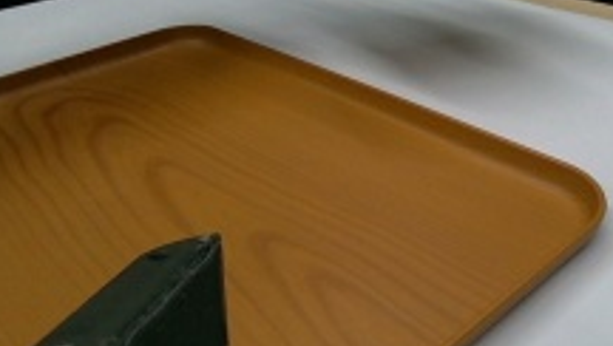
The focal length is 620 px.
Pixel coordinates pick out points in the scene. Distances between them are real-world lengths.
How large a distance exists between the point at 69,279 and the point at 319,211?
109mm

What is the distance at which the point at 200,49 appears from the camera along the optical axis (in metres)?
0.48

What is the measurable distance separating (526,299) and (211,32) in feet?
1.12

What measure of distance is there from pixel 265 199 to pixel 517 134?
145 millimetres

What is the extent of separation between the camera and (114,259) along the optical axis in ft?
0.92

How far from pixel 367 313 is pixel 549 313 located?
70 mm

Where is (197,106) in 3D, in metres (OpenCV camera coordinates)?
(-0.066, -0.041, 0.403)

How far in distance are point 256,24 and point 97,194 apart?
0.840ft

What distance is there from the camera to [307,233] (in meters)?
0.28

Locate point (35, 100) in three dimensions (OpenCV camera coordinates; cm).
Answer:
(-17.3, -4.6, 43.7)

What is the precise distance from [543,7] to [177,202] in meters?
0.34

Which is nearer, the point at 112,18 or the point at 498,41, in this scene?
the point at 498,41

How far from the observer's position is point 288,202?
300 millimetres

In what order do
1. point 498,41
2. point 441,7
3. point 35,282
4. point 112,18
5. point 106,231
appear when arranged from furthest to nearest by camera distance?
point 112,18
point 441,7
point 498,41
point 106,231
point 35,282

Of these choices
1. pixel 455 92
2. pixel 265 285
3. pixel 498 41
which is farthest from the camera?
pixel 498 41

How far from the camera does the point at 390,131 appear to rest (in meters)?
0.35

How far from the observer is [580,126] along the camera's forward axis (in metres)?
0.33

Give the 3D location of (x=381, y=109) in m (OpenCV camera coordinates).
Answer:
(0.045, -0.037, 0.364)

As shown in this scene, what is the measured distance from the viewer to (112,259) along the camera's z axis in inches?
11.03

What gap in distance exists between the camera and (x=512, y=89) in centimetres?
38.0

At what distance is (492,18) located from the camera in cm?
48.2

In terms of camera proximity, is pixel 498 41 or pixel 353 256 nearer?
pixel 353 256

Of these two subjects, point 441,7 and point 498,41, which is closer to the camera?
point 498,41
